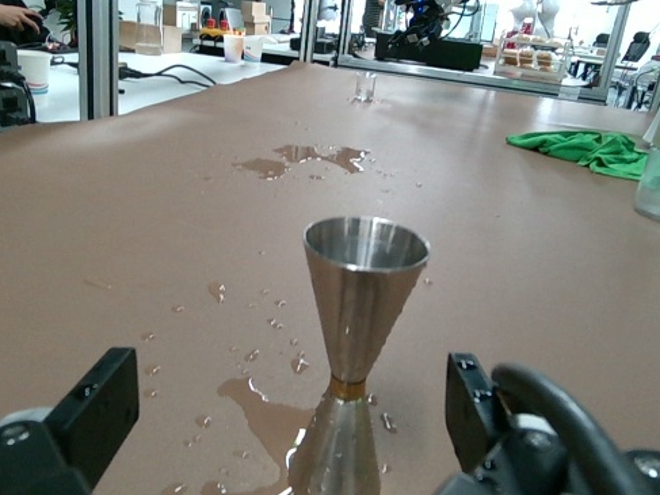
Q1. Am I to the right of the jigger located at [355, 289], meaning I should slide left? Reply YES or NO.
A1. NO.

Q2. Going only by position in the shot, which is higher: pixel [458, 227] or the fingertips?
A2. Pixel [458, 227].

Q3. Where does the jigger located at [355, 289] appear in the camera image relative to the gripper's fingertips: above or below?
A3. Above.

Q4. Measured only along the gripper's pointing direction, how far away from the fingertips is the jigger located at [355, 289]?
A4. Roughly 0.6 inches.

